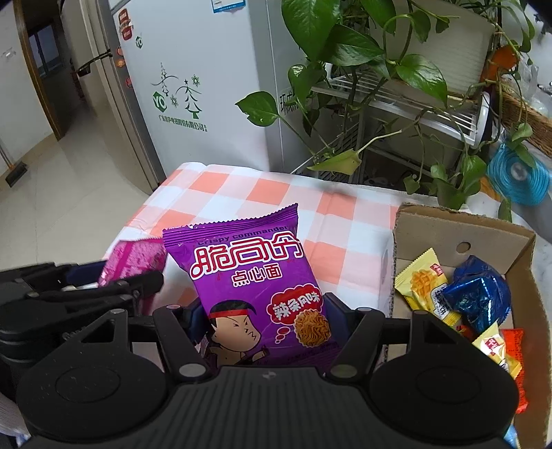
How far away does the spot at pixel (171, 159) sit from the point where this was shot? A rough figure will do. -> Roughly 28 inches.
What's the distance from my viewpoint to the spot at pixel (303, 319)? A rough figure will do. -> Roughly 5 inches.
How far back from the lens is the spot at pixel (402, 37)? A rough figure will do. -> Roughly 7 inches.
Is the spot at pixel (186, 261) nearer the camera than the spot at pixel (250, 108) is? -> Yes.
